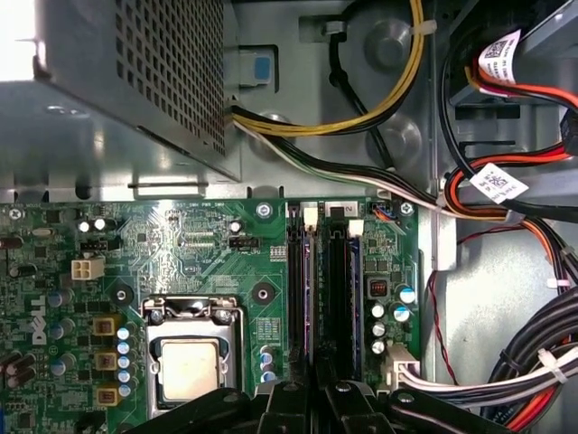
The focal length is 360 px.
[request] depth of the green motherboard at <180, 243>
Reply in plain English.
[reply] 0.187m, roughly.
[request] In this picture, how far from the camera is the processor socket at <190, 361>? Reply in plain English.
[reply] Approximately 0.182m.
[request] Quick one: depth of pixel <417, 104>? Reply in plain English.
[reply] I'd estimate 0.189m.
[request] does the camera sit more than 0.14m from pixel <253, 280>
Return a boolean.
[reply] True
